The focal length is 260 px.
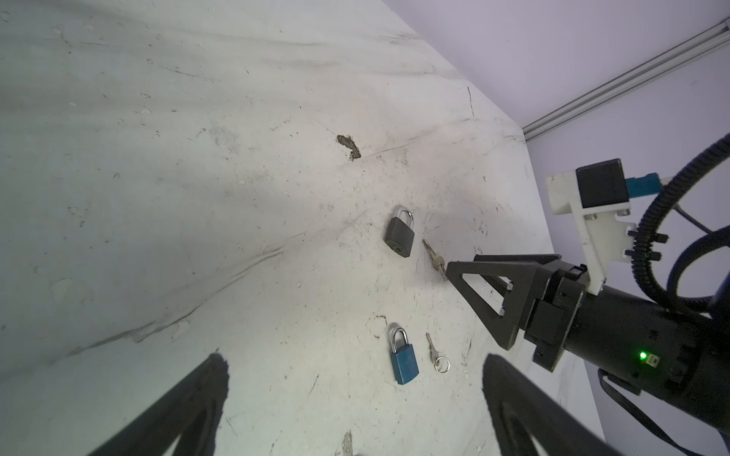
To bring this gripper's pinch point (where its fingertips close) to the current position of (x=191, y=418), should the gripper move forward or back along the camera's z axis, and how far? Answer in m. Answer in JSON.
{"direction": "back", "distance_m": 0.019}

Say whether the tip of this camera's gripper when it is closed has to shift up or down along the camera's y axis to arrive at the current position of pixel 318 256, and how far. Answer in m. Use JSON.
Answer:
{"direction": "up", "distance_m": 0.026}

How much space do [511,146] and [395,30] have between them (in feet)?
1.22

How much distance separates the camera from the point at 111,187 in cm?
14.7

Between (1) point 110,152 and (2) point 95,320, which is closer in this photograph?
(2) point 95,320

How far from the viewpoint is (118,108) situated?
159 millimetres

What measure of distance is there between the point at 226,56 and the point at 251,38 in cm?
3.7

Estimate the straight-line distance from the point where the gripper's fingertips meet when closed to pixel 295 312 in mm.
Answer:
108

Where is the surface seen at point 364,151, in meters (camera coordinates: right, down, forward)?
(0.006, -0.076, 0.284)

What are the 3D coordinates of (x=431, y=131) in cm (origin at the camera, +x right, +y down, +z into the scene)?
(11.1, -13.1, 38.8)

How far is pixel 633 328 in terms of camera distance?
17.3cm

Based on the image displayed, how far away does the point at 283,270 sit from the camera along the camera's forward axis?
0.20m

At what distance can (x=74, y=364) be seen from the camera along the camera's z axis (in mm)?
122

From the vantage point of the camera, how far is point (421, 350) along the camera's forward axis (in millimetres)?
259

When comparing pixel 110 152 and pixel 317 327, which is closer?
pixel 110 152

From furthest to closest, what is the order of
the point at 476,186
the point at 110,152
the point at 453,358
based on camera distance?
the point at 476,186, the point at 453,358, the point at 110,152

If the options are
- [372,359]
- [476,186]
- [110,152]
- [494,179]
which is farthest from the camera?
[494,179]

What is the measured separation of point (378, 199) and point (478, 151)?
303 millimetres

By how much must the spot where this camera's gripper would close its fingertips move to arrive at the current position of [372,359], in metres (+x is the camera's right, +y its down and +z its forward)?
(0.013, 0.058, 0.127)

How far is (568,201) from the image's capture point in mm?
200

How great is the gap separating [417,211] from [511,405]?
0.25m

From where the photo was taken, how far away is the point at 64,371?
0.391 ft

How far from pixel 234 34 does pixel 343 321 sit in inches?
9.81

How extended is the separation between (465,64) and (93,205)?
0.61 metres

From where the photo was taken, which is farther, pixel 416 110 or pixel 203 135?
pixel 416 110

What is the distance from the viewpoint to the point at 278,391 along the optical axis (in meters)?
0.17

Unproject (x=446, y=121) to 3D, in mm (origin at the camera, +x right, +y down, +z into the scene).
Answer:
(146, -161, 429)
